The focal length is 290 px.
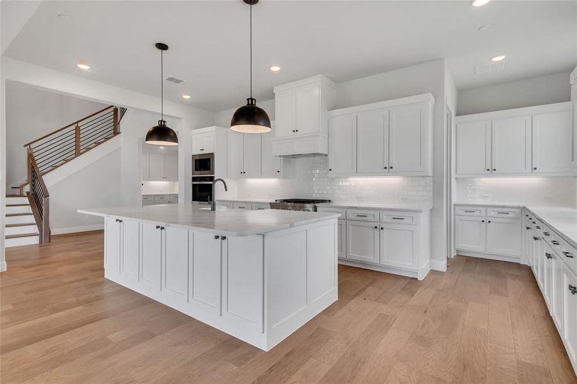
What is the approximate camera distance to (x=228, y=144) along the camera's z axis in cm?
609

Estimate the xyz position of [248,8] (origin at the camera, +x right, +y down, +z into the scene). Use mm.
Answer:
(-390, -1781, 2846)

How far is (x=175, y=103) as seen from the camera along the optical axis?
5977 mm

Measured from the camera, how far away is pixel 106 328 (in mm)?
2438

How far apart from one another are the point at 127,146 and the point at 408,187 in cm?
716

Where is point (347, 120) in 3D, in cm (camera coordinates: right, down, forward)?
(90, -109, 447)

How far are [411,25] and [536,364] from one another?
125 inches

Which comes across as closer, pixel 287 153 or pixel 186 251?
pixel 186 251

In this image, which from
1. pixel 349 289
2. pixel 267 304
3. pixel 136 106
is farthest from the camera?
pixel 136 106

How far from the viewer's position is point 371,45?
3572mm

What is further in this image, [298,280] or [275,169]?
[275,169]

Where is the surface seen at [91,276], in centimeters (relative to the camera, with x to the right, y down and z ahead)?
(-251, 108, 375)

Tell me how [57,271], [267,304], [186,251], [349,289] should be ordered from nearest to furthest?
[267,304], [186,251], [349,289], [57,271]

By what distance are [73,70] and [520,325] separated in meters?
6.15

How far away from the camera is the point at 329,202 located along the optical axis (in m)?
4.75

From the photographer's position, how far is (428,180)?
163 inches

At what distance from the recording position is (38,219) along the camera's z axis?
5898mm

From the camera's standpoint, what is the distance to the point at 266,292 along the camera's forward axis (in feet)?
6.89

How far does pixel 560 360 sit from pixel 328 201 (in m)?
3.20

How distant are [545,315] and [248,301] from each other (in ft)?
8.80

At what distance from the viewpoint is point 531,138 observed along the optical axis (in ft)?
14.2

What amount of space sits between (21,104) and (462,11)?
365 inches

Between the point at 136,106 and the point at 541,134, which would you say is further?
the point at 136,106
